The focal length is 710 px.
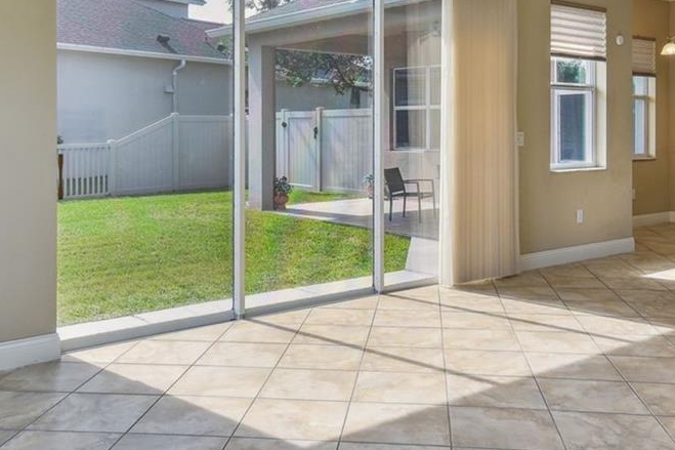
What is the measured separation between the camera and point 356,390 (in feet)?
11.0

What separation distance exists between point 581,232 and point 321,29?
3.19 metres

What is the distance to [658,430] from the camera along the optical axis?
2931mm

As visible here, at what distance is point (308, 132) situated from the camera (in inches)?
189

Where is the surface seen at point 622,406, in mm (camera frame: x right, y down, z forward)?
(1220, 762, 3170)

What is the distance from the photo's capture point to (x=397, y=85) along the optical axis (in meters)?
5.17

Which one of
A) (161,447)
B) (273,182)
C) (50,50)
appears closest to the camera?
(161,447)

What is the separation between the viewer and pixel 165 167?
4.11 m

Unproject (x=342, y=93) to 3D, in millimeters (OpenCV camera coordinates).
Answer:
(31, -940, 4953)

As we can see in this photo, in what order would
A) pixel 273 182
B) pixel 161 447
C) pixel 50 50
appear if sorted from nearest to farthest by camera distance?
pixel 161 447 < pixel 50 50 < pixel 273 182

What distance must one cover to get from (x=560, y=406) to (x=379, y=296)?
6.94 feet

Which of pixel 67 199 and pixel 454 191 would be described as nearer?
pixel 67 199

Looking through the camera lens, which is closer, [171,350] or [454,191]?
[171,350]

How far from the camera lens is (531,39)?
5.83 m

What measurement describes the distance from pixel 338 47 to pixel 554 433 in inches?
118

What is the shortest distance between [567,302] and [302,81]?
2.35 meters

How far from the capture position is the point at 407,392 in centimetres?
333

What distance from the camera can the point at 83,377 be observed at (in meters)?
3.49

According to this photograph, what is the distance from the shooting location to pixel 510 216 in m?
5.68

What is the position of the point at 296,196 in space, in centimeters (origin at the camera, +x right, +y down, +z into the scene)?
(-28, -21, 476)

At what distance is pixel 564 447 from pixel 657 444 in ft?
1.17

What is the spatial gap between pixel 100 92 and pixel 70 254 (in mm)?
894
